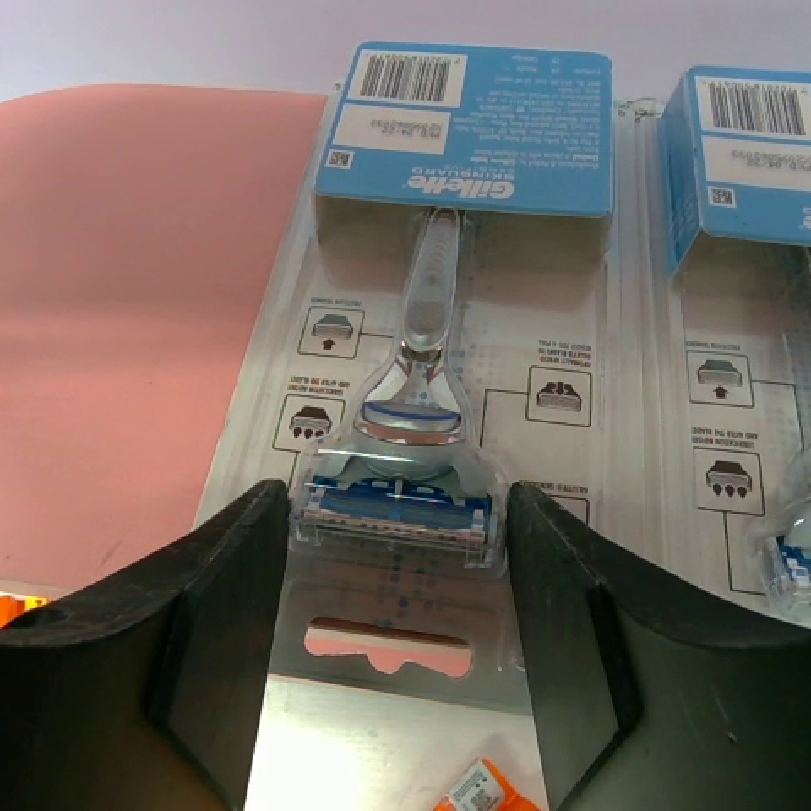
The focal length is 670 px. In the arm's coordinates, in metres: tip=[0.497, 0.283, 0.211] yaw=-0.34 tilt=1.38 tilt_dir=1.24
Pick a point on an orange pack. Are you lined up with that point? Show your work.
Orange pack: pixel (475, 786)
Going straight down, the gripper lands at: (386, 488)
Error right in the image ~ 0.024 m
Error up in the image ~ -0.062 m
Image right, in the arm's axes = (cos(yaw), sin(yaw)) = (cos(-0.34), sin(-0.34)) = (0.943, -0.333)
Image up, in the arm's axes = (-sin(yaw), cos(yaw)) = (0.333, 0.943)
Move = error right * image right + error up * image up = 0.024 * (0.943, -0.333) + (-0.062) * (0.333, 0.943) = (0.002, -0.066) m
New position = tip + move = (0.497, 0.283) + (0.002, -0.066) = (0.499, 0.217) m
Distance to move = sqrt(0.002**2 + (-0.066)**2) = 0.066 m
Lined up (within 0.02 m)? 0.066 >= 0.02, so no
